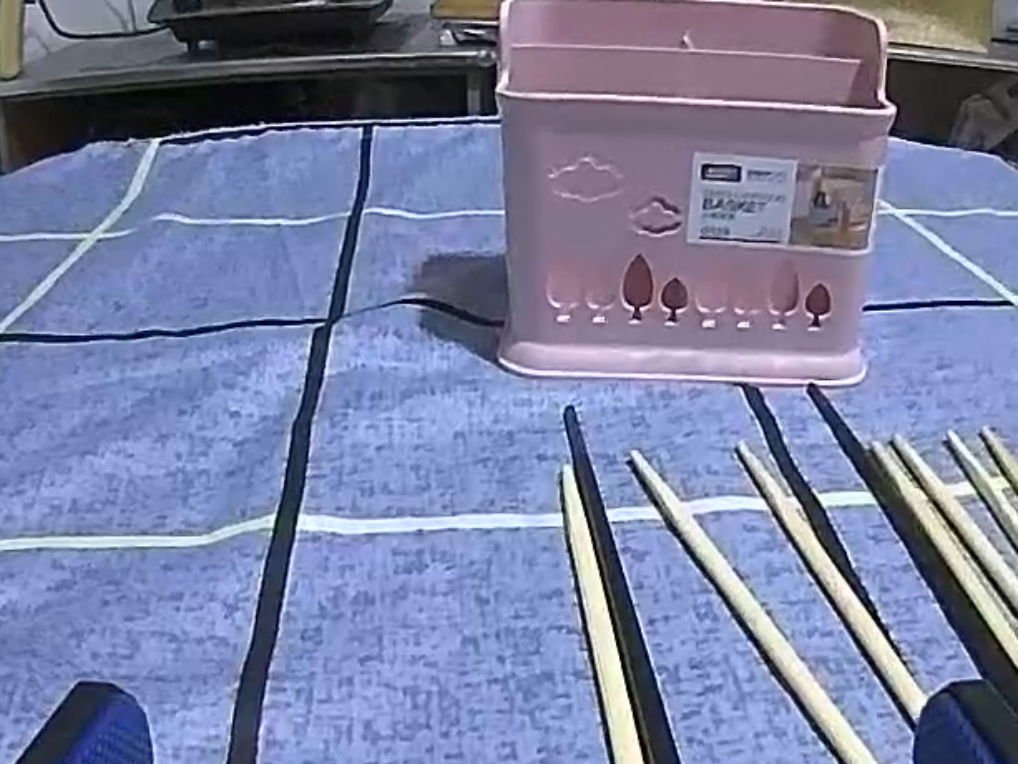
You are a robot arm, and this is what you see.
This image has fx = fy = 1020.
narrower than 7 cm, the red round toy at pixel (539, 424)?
I can't tell, because I don't see any red round toy.
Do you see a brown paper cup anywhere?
No.
